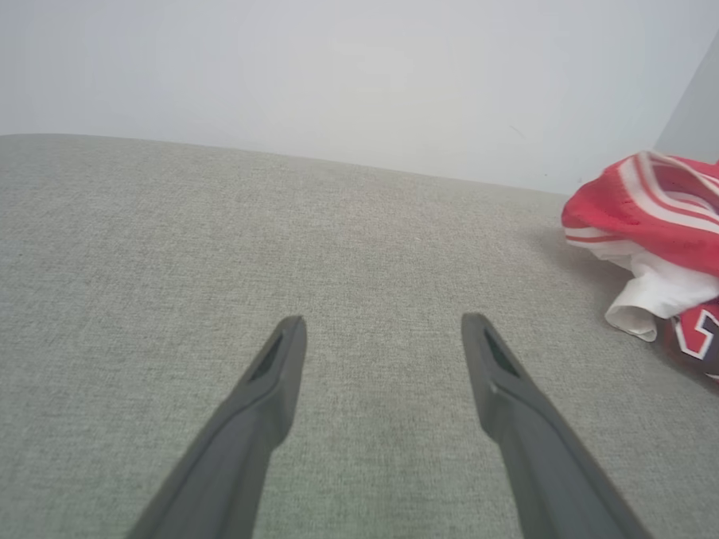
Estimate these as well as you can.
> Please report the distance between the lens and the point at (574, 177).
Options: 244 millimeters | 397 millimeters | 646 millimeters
646 millimeters
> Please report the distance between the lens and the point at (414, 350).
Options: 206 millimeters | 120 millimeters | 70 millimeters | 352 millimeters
206 millimeters
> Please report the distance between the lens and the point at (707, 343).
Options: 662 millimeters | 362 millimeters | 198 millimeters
198 millimeters
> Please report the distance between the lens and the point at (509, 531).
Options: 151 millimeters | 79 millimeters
151 millimeters
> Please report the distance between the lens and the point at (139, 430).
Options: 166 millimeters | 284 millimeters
166 millimeters
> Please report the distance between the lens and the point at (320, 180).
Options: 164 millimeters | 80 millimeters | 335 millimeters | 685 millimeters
335 millimeters
